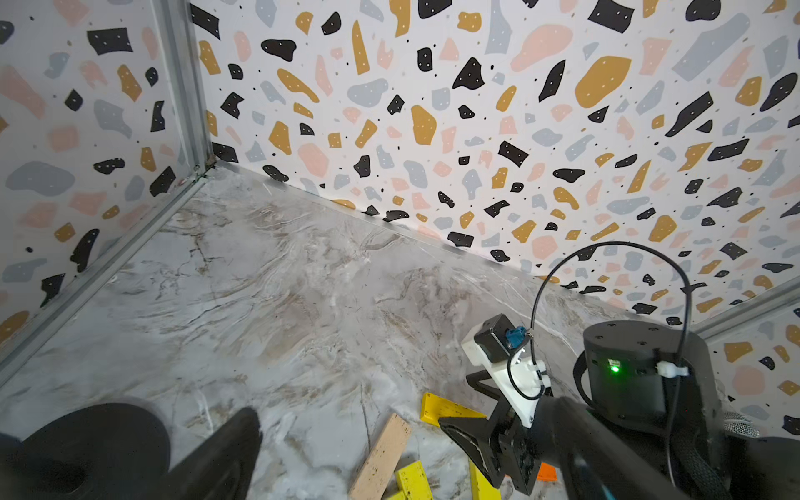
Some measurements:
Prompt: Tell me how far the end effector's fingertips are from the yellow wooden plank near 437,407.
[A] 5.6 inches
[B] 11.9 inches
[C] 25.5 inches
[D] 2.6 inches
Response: [B] 11.9 inches

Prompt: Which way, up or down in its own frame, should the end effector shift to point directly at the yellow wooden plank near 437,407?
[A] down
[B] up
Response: [A] down

